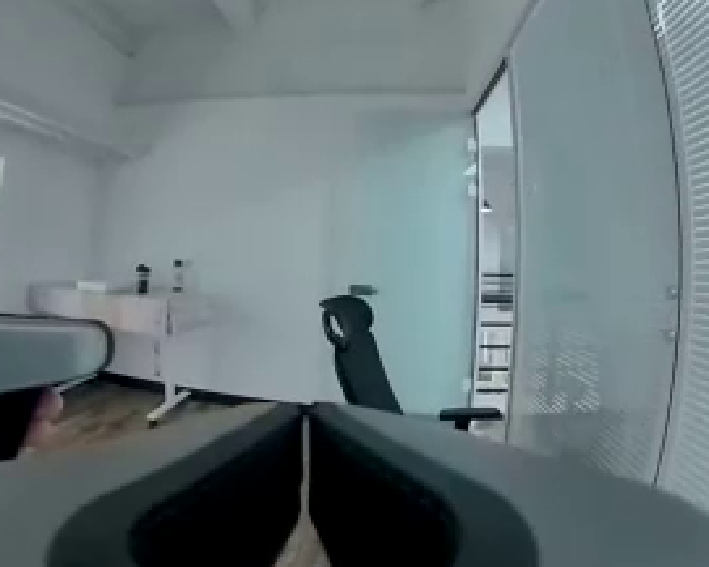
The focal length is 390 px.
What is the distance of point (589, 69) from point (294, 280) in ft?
7.91

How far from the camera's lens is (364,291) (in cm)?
295.0

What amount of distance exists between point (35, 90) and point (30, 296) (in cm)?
162.6

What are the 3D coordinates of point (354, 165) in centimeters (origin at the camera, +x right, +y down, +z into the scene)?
(0.8, -91.4, 297.3)

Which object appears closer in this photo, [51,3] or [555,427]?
[555,427]

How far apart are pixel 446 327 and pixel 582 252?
5.714 ft

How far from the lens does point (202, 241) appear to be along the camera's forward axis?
10.108 feet

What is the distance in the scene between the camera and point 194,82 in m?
3.07

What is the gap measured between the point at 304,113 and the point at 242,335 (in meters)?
1.88

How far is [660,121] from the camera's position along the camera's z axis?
810 millimetres

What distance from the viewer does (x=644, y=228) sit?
93.0cm

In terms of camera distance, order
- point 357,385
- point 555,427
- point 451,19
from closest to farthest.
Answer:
point 357,385, point 555,427, point 451,19

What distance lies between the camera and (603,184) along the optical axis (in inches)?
44.32

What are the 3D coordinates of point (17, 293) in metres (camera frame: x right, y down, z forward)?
(-2.534, 0.176, 2.411)

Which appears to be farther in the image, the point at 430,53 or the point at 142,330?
the point at 430,53

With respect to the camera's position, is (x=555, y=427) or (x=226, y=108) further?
(x=226, y=108)

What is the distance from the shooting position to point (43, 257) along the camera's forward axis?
2626mm

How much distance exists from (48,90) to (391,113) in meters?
2.80

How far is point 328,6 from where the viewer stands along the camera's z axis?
2.98 m

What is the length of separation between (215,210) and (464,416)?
2439 mm

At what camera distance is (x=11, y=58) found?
1920 mm

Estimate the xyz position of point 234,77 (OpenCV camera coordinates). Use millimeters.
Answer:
(-1051, -1802, 3044)

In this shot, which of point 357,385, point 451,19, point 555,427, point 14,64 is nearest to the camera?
point 357,385
